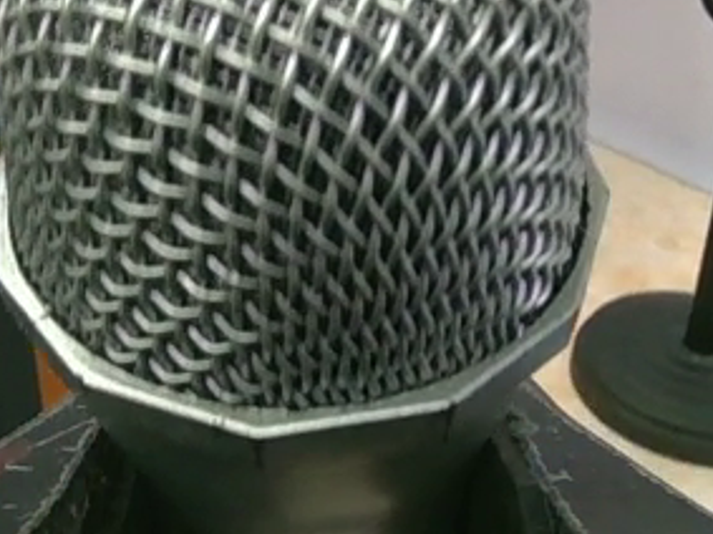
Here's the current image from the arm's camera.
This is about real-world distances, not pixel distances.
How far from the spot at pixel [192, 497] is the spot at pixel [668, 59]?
66.9 centimeters
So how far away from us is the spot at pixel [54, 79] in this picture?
7.7 centimeters
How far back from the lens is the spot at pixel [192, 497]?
9.2 centimeters
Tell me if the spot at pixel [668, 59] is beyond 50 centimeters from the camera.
yes
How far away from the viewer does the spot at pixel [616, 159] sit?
68.3 centimeters
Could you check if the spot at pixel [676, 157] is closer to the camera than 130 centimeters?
yes
